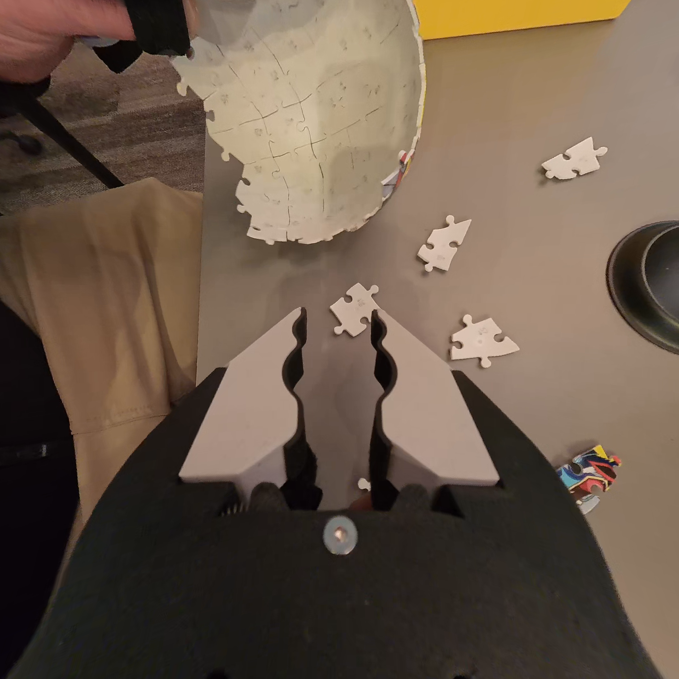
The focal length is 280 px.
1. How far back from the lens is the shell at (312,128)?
It's about 18.5 cm away.
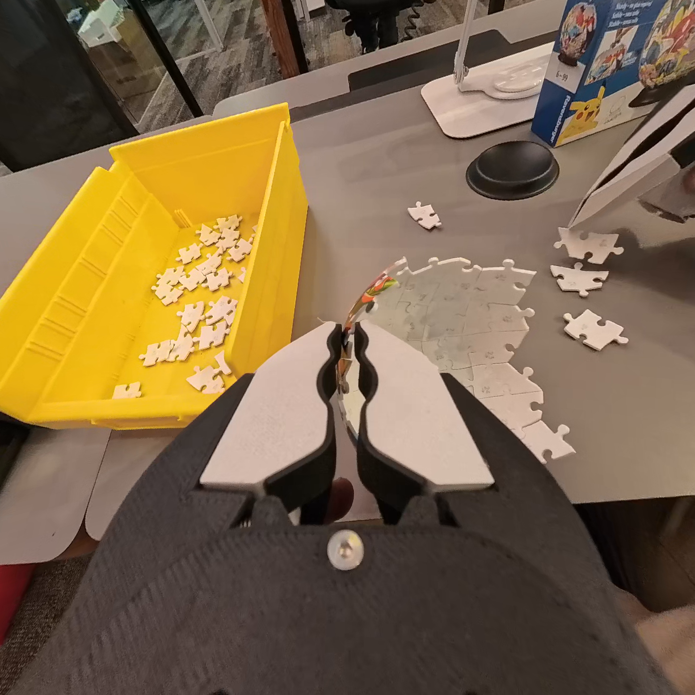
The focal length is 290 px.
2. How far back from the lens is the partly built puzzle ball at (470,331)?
It's about 18.2 cm away.
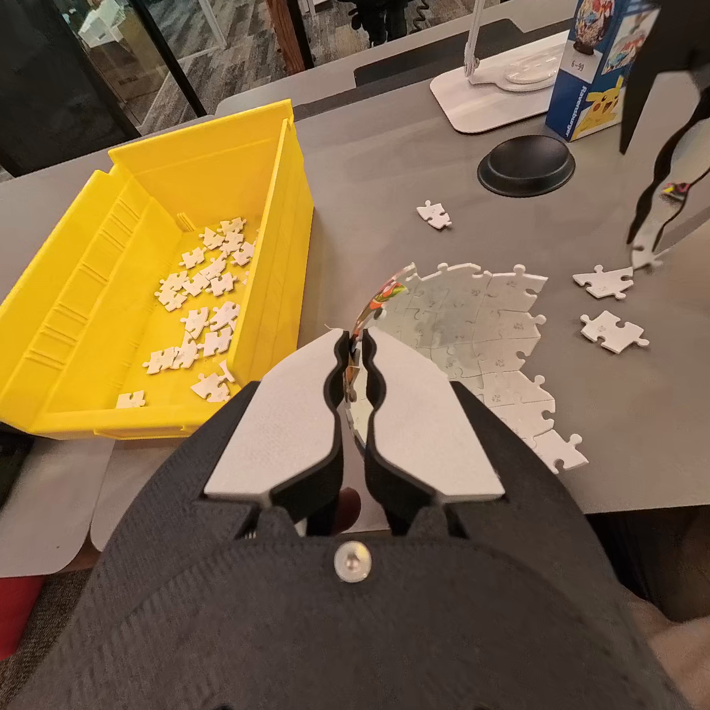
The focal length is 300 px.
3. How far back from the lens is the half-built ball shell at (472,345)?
It's about 18.4 cm away.
